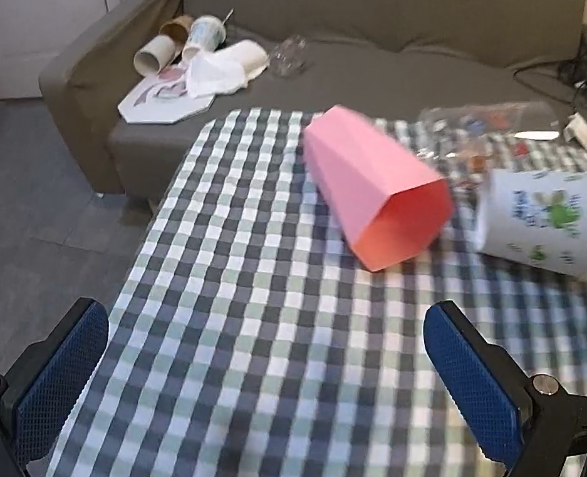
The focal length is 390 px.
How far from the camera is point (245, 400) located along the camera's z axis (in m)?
0.176

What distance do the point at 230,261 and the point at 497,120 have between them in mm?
200

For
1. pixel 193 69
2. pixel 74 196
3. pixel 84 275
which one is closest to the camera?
pixel 193 69

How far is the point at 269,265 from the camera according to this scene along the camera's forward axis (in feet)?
0.750

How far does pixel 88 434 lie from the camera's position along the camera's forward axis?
0.156m

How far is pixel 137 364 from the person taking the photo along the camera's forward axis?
184mm

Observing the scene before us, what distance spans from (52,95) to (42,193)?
522mm

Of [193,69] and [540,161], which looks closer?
[540,161]

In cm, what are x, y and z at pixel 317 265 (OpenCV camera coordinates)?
(1.4, 1.6, 22.9)

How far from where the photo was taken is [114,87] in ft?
2.347

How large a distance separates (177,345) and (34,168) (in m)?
1.211

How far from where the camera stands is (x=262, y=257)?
23.2 centimetres

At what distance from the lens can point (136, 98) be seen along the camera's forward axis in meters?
0.743

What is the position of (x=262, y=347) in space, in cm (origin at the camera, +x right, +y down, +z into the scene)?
(-1.5, 5.7, 19.5)

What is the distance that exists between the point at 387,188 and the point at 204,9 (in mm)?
979

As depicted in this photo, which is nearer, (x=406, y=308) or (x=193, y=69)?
(x=406, y=308)

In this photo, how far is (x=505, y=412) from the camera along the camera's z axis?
68 mm

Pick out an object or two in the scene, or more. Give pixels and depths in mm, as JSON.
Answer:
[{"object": "checked tablecloth", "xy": [255, 365], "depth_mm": 188}, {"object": "pink faceted cup", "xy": [373, 191], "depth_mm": 191}]
